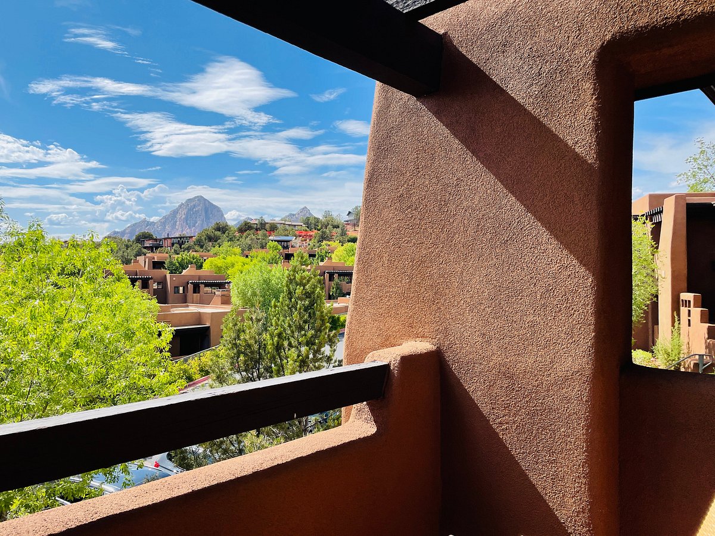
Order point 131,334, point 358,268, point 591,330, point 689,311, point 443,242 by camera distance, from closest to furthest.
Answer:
point 591,330
point 443,242
point 358,268
point 689,311
point 131,334

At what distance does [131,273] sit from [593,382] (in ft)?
109

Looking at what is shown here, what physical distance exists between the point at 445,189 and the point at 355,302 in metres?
0.80

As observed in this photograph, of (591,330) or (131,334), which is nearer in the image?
(591,330)

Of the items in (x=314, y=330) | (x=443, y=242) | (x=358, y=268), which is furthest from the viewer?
(x=314, y=330)

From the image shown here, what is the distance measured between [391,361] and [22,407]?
12.4 metres

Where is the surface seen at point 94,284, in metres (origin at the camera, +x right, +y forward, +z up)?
(-7.75, 14.21, -0.48)

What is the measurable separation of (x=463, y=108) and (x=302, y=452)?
1632 mm

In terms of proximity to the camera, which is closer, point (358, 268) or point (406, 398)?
point (406, 398)

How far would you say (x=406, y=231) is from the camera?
245 cm

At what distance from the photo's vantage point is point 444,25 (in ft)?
7.54

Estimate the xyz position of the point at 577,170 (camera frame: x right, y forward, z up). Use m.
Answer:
(0.84, 1.85, 0.37)

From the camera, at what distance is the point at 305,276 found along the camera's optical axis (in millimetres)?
18453

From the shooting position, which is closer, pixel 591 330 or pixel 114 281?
pixel 591 330

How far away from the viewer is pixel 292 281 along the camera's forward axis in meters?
18.4

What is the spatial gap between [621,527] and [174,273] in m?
48.8

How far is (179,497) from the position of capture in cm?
132

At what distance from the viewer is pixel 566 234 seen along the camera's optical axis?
188 cm

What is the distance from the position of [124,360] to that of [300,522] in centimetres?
1343

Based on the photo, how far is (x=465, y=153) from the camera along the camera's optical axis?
2225 millimetres

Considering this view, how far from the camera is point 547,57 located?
1.95 meters

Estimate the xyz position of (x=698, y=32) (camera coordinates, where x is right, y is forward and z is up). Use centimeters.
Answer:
(113, 159, 78)

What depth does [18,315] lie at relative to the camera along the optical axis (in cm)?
1198
